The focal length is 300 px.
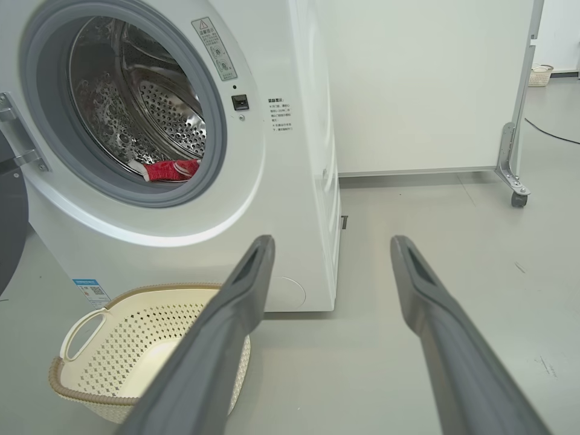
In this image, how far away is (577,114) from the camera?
1503 millimetres

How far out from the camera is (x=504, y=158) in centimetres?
94.3

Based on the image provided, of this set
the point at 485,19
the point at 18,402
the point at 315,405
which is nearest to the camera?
the point at 315,405

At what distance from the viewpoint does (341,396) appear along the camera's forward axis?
0.484m

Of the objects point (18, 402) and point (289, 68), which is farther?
point (18, 402)

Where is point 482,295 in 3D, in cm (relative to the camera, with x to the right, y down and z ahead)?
(42.6, 17.0, 61.4)

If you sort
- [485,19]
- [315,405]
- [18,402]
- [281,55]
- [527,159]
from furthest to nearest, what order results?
1. [527,159]
2. [485,19]
3. [18,402]
4. [315,405]
5. [281,55]

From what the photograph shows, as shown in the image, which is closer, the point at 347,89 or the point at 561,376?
the point at 561,376

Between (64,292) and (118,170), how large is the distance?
0.511 m

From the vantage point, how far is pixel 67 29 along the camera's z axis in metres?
0.450

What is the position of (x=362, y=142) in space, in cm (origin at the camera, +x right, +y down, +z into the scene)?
(24.3, -25.5, 101.0)

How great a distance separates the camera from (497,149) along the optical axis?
36.76 inches

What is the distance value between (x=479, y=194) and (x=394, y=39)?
56.3 centimetres

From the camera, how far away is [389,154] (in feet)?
3.334

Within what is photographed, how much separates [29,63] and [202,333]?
0.571m

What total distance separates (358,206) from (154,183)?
2.133 ft

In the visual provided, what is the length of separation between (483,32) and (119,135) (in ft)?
3.179

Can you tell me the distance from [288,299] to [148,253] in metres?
0.282

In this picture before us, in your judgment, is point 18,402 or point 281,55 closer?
point 281,55

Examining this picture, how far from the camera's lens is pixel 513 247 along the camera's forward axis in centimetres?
72.6

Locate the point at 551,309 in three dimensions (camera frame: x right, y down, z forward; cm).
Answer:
(53.9, 18.8, 54.6)

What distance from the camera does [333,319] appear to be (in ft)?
2.060

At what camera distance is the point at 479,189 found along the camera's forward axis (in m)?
1.000
